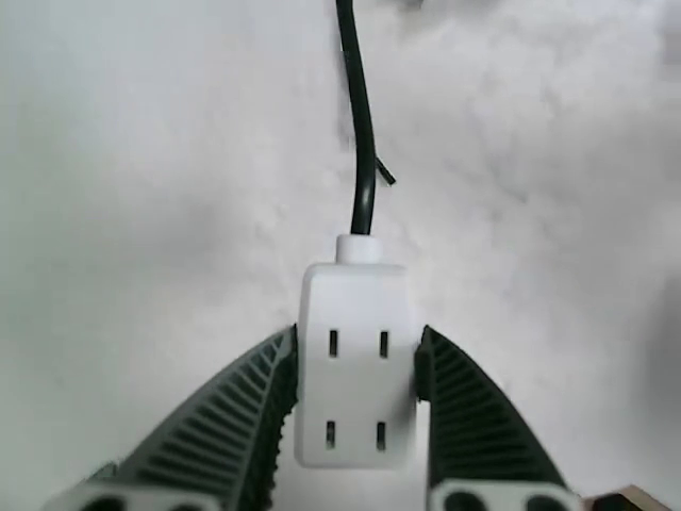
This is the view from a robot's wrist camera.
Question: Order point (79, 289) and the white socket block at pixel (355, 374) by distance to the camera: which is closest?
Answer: the white socket block at pixel (355, 374)

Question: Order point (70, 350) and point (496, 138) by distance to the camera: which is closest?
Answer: point (496, 138)

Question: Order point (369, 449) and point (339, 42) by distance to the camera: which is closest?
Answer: point (369, 449)

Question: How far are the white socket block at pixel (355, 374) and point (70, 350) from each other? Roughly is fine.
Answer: 0.22m

